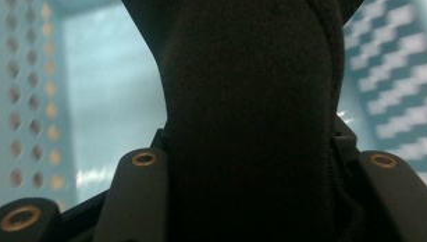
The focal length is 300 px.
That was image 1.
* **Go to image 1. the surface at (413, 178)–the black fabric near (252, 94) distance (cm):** 4.5
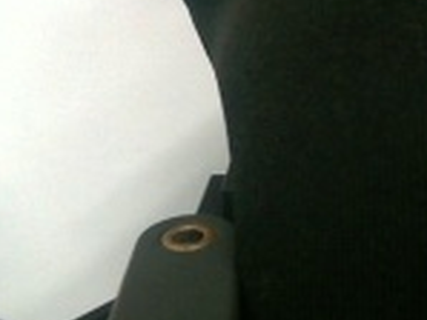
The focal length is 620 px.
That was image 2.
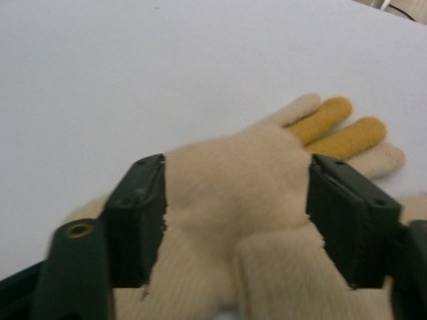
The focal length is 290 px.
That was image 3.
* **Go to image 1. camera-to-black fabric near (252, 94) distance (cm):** 6.2
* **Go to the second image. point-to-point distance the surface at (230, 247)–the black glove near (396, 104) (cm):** 3.1
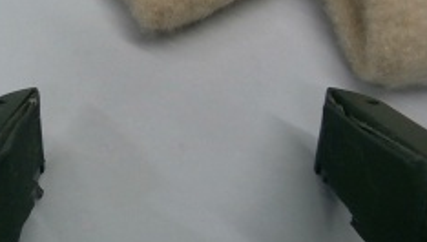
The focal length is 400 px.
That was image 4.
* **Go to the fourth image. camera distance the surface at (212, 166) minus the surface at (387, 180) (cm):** 3.4
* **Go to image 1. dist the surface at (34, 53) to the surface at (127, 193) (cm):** 16.1
